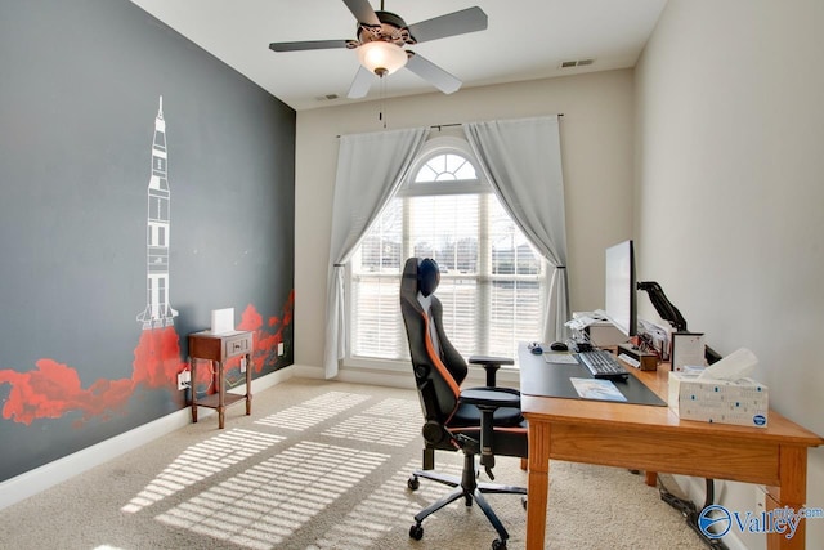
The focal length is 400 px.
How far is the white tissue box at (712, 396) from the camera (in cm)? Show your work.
Edge pixels: (668, 394), (768, 404)
Real size ≈ 31.4 cm
Size in pixels = √((768 - 668)² + (404 - 394)²) = 100 px
Depth = focal length × real size / size in pixels = 400 × 31.4 / 100 = 125.6 cm
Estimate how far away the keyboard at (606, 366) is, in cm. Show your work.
Edge pixels: (577, 353), (628, 374)
Real size ≈ 27.0 cm
Size in pixels = √((628 - 577)² + (374 - 353)²) = 55 px
Depth = focal length × real size / size in pixels = 400 × 27.0 / 55 = 196.4 cm
